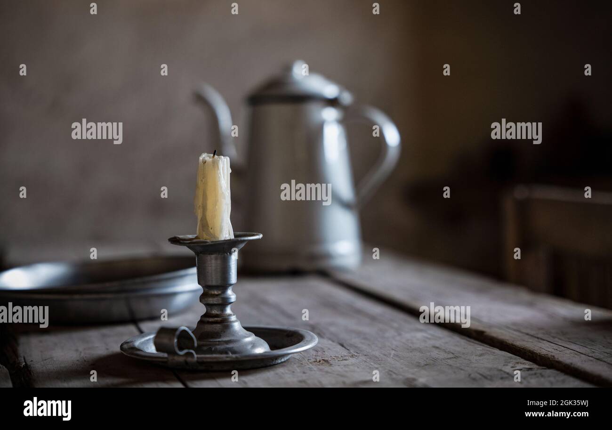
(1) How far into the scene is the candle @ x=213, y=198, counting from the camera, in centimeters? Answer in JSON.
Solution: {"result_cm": 68.8}
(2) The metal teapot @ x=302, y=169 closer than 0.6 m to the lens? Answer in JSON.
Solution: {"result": false}
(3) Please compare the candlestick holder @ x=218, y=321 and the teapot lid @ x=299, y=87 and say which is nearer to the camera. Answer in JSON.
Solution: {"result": "candlestick holder"}
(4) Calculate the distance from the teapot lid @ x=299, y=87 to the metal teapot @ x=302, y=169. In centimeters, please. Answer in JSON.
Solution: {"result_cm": 10.1}
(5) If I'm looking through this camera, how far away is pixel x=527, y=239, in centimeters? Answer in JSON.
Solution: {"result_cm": 121.1}
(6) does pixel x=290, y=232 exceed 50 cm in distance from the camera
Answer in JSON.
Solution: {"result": true}
